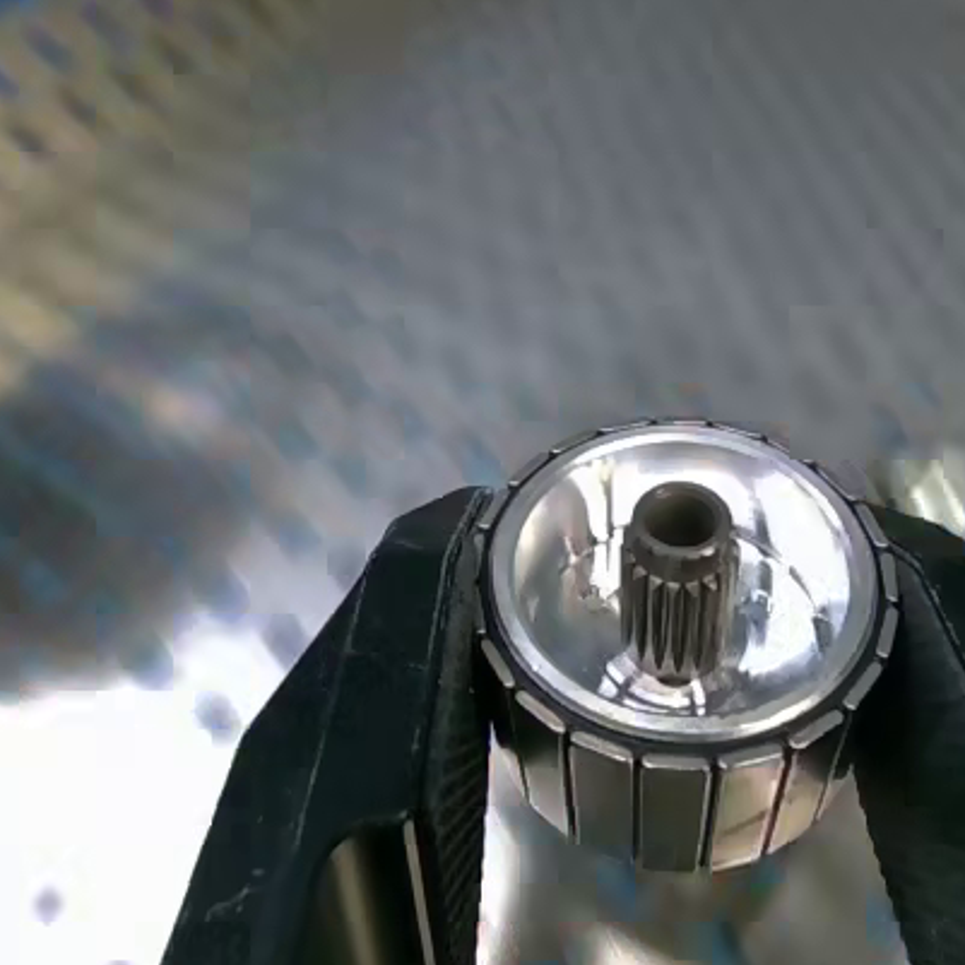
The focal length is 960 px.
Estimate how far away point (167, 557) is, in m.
0.166
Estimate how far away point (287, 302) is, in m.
0.208
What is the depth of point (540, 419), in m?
0.183
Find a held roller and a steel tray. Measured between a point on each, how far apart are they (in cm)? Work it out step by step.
Held roller: at (679, 650), depth ≈ 7.7 cm
Steel tray: at (150, 323), depth ≈ 20.5 cm
Gap across the image ≈ 10.3 cm
Depth gap = 20.5 - 7.7 = 12.8 cm
Straight-line distance = √(gap across the image² + depth gap²) = √(10.3² + 12.8²) = 16.4 cm
